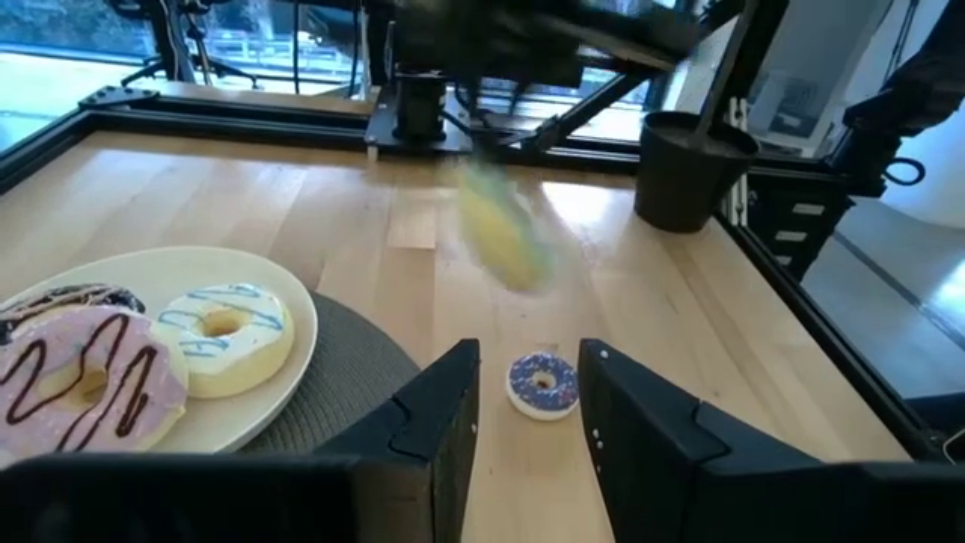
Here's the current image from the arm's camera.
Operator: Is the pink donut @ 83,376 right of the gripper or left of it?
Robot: Left.
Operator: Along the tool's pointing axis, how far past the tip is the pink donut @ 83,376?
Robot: Roughly 11 centimetres.
